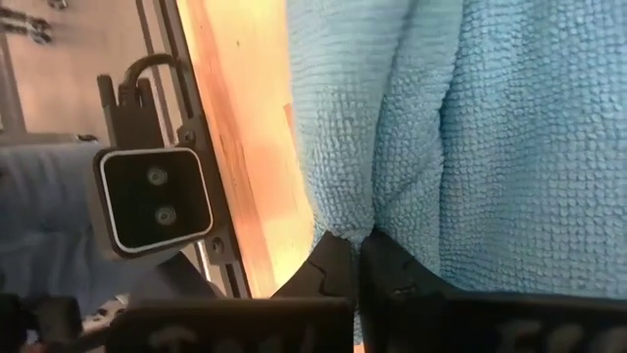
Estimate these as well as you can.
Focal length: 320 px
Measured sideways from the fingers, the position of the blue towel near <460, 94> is 31 millimeters right.
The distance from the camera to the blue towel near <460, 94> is 89 millimeters.
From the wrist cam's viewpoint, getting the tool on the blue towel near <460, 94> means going up.
